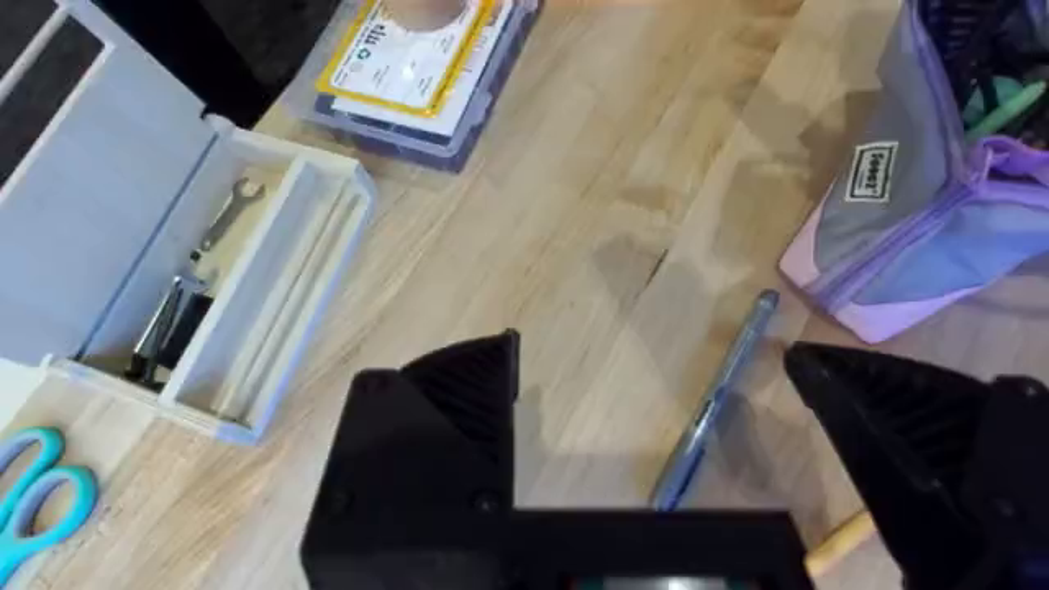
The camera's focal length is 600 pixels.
the small white sewn label near <876, 154> how wide
Use cm. No need to be exact. Answer in JSON.

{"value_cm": 2}

Work out whether the bag near <926, 222> or the blue-grey pen near <685, 458> is the more distant one. Answer in JSON.

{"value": "blue-grey pen"}

how far the bag near <926, 222> from the small white sewn label near <876, 154>
Use cm. No need to be exact. Answer in JSON.

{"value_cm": 7}

